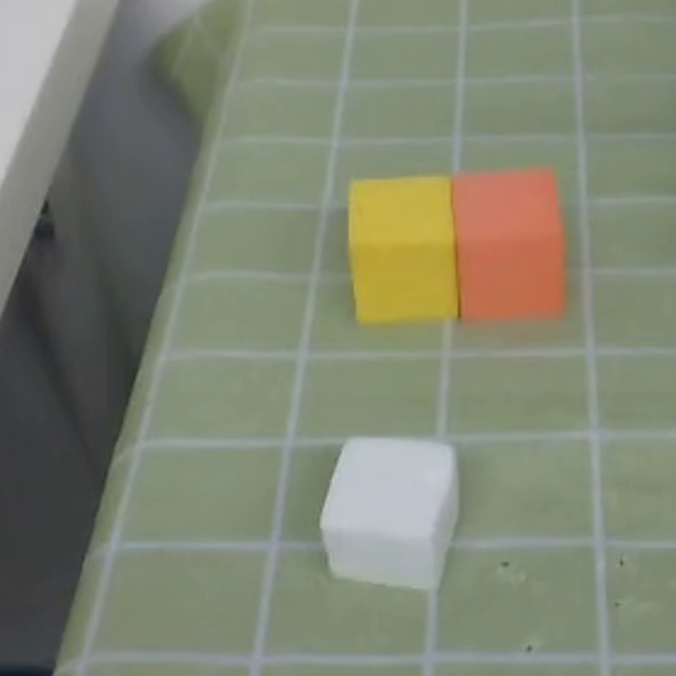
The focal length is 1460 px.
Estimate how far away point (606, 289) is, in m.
0.521
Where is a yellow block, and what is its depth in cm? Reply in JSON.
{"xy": [400, 248], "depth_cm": 49.1}
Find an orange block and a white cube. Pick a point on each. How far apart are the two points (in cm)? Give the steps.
Orange block: at (510, 243), depth ≈ 49.0 cm
White cube: at (391, 512), depth ≈ 41.8 cm
Offset across the image ≈ 9.2 cm
Depth offset = 49.0 − 41.8 = 7.2 cm
Distance = √(offset across the image² + depth offset²) = √(9.2² + 7.2²) = 11.7 cm
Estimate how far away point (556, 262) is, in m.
0.497
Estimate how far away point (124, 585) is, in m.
0.441
